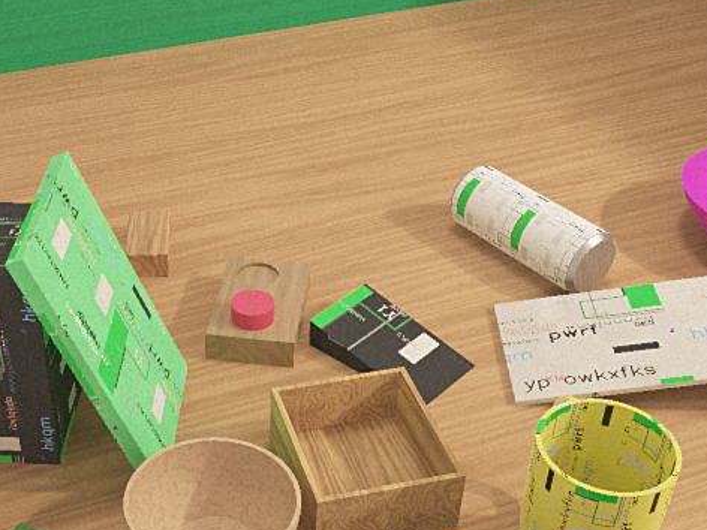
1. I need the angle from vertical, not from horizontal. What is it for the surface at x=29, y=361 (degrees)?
0 degrees
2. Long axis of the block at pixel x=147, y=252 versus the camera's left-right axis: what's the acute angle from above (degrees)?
84 degrees
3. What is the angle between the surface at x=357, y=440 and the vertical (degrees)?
90 degrees
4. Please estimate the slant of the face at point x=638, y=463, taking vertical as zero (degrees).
1 degree
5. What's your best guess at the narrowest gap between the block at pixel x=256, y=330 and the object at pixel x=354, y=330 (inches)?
0.3 inches
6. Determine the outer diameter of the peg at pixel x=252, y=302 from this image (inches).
1.2 inches
